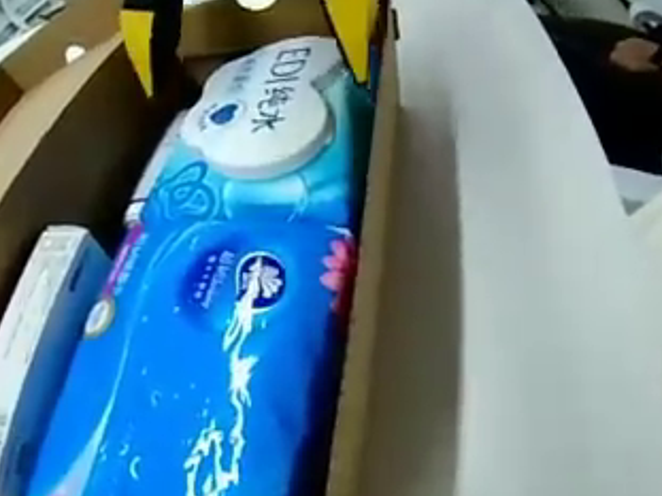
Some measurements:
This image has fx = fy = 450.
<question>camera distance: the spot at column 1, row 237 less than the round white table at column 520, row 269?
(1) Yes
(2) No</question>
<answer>(1)</answer>
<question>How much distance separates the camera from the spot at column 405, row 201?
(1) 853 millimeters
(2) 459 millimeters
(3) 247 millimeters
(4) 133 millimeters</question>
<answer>(3)</answer>
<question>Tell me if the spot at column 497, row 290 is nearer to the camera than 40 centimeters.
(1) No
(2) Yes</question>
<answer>(2)</answer>
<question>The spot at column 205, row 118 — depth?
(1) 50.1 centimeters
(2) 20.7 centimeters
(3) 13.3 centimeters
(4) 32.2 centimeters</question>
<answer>(2)</answer>
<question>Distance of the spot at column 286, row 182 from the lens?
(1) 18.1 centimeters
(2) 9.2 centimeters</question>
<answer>(1)</answer>
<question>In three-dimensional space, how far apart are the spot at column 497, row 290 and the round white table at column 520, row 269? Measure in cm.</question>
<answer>1.9 centimeters</answer>
